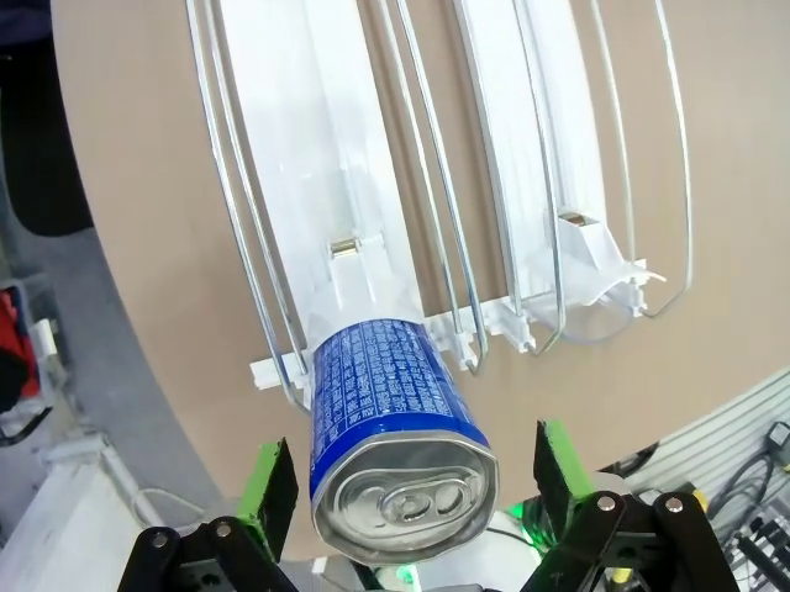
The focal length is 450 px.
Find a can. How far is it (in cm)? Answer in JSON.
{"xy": [404, 471], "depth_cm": 10.7}
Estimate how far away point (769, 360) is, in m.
0.320
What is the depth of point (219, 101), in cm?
19.4
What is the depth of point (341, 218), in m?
0.218
